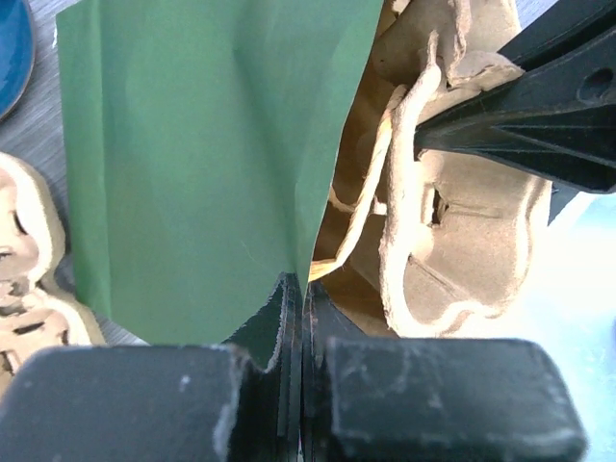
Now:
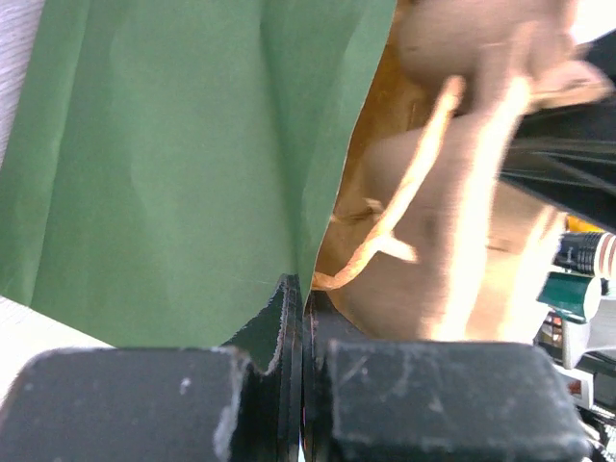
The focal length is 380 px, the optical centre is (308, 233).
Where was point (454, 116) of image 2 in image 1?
moved
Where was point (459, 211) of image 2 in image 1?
moved
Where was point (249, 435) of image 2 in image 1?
on the gripper
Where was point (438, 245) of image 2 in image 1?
moved
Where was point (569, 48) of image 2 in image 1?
moved
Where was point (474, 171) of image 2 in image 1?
moved
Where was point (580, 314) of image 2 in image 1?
out of view
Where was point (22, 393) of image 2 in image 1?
on the gripper
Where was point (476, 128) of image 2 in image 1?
moved
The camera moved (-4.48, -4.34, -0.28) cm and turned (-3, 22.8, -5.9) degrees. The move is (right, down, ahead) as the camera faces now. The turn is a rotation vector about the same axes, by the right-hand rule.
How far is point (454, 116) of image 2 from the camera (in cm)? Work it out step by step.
Same point in image 1: it moved, so can't triangulate
Estimated depth: about 8.8 cm
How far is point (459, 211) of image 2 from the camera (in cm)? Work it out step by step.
Same point in image 1: it moved, so can't triangulate
Estimated depth: about 8.2 cm
